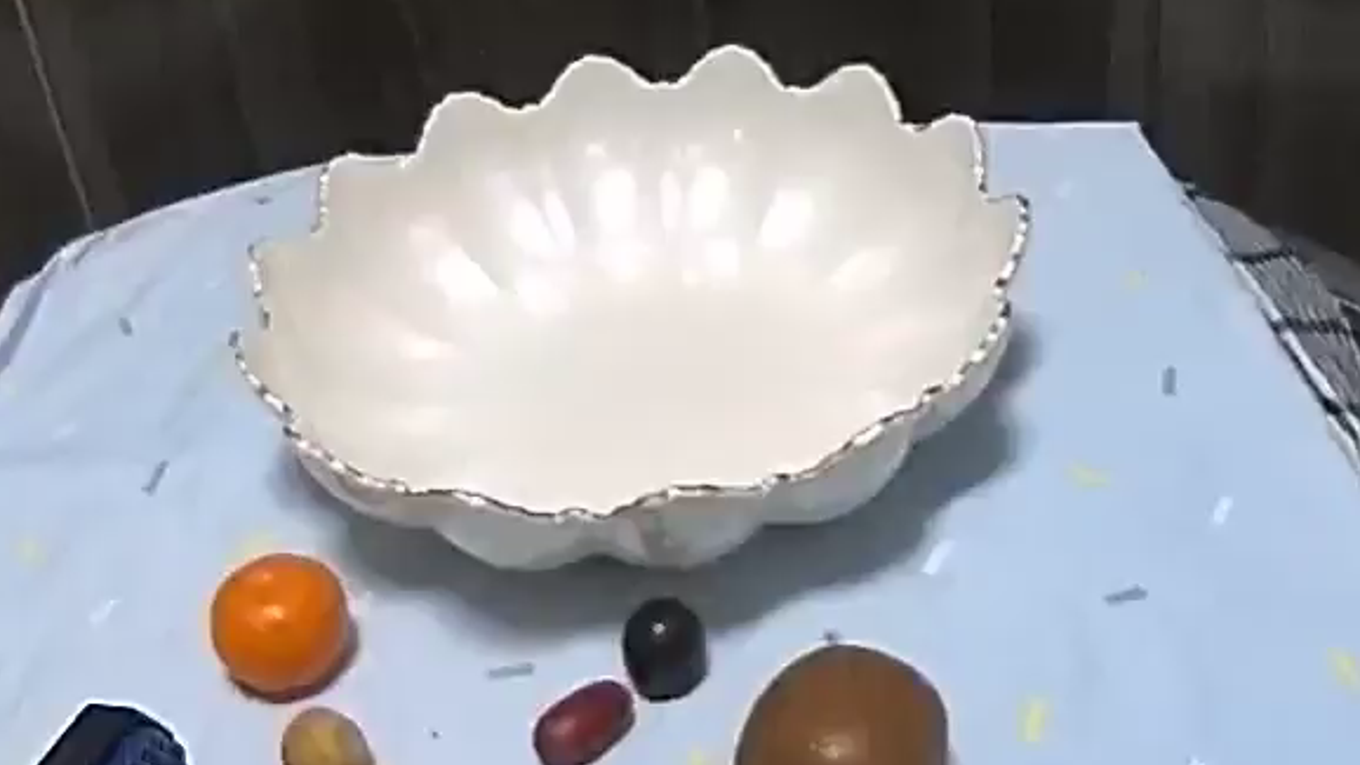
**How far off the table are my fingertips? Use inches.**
9.1 inches.

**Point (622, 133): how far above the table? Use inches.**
1.8 inches.

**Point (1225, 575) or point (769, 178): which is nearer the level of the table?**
Point (1225, 575).

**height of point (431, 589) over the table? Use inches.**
0.0 inches.

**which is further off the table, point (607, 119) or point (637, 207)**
Point (607, 119).

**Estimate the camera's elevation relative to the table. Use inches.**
13.1 inches.

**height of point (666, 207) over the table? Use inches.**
0.8 inches.

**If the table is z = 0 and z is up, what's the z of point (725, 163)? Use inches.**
1.3 inches.

